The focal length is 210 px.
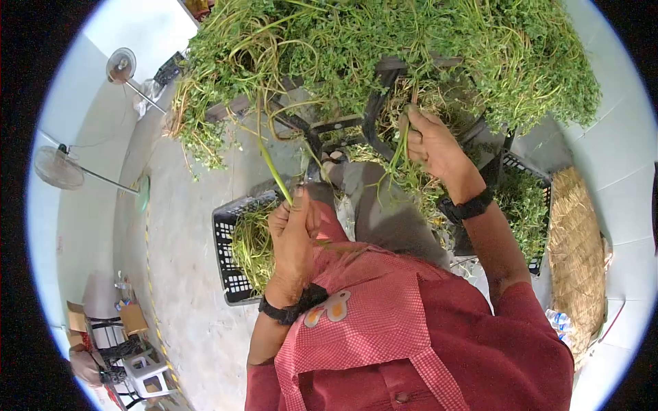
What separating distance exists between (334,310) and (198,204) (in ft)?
4.803

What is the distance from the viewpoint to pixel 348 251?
419mm

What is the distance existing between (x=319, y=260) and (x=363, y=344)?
0.809 ft

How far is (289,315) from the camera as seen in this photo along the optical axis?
0.843ft

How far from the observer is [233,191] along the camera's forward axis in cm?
119.7

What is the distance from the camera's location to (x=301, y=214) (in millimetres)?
235

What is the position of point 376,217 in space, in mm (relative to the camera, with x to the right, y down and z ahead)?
(65, 18, 482)

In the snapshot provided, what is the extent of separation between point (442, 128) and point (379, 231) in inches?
10.83

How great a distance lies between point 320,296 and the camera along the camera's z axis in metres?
0.309

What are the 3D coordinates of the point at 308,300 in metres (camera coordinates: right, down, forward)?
(-0.059, 0.137, 0.293)

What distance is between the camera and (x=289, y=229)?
0.769ft

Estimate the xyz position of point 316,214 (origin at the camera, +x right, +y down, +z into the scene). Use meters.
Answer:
(-0.041, 0.006, 0.272)

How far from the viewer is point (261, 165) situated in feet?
4.000

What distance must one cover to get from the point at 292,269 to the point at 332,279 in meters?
0.139

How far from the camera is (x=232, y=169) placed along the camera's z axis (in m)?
1.204

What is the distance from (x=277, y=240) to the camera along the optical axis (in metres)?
0.244
